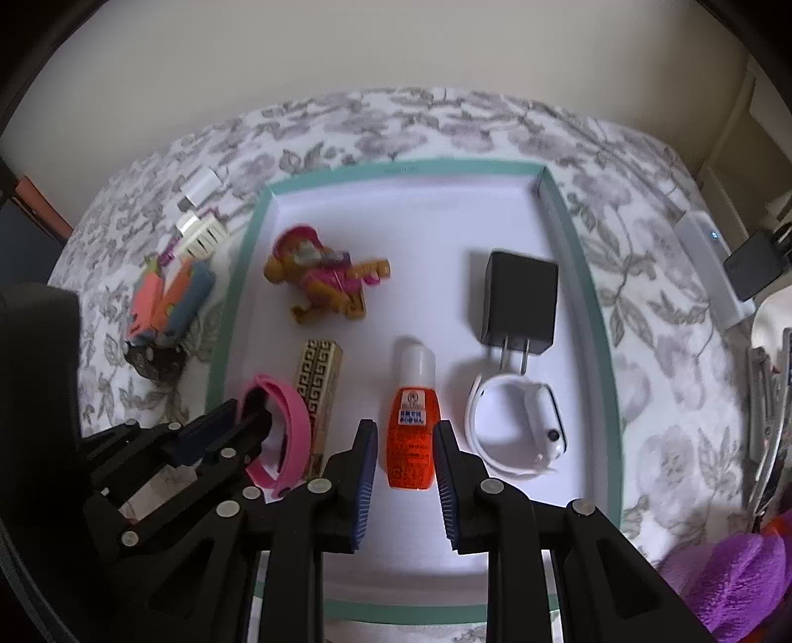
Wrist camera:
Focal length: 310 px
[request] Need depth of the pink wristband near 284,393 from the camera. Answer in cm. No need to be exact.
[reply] 15 cm.
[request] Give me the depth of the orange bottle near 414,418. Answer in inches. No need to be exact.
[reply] 6 in.
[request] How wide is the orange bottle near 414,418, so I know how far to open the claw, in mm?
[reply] 25 mm.
